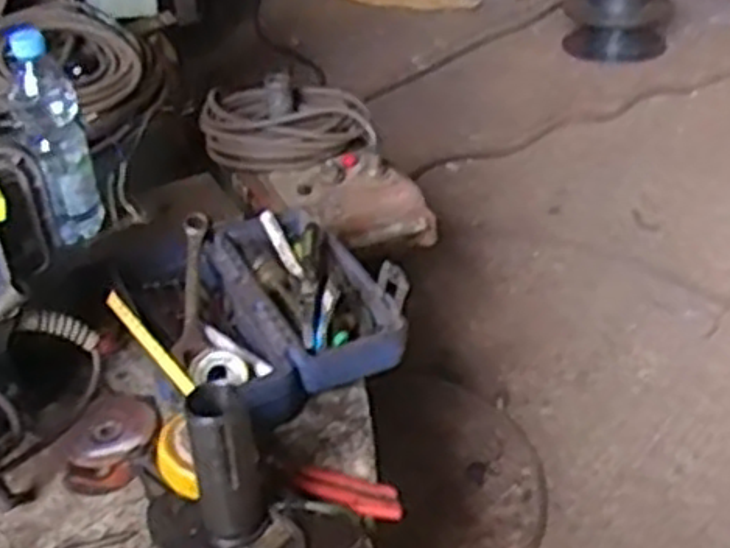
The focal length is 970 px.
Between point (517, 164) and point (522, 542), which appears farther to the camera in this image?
point (517, 164)

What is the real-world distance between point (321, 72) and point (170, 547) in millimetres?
1618

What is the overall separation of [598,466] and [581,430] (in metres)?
0.065

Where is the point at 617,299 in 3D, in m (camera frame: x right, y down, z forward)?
(0.393, 0.039, 1.511)

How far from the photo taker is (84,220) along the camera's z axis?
3.461ft

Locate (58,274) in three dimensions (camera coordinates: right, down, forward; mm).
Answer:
(-312, 0, 992)

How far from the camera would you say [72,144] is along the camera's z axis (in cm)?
99.5

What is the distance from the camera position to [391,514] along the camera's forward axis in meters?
0.829

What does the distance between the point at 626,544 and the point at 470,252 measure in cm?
60.3

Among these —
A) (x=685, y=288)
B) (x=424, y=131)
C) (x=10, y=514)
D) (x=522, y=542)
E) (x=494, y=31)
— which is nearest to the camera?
(x=10, y=514)

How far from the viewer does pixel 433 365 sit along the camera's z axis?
4.737 feet

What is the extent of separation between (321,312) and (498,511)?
420 mm

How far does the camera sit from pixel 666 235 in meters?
1.643

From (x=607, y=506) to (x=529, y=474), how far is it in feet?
0.336

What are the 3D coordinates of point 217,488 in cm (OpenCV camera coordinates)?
(-11.0, 15.9, 73.0)

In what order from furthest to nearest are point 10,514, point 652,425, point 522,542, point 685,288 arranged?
point 685,288
point 652,425
point 522,542
point 10,514

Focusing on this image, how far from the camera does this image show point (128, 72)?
124.0 centimetres

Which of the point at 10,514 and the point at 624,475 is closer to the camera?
the point at 10,514

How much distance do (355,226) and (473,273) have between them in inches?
17.20

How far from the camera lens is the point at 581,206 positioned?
5.682 feet

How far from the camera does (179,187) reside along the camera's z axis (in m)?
1.138

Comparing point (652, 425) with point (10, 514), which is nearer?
point (10, 514)

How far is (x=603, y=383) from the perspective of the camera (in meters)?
1.366
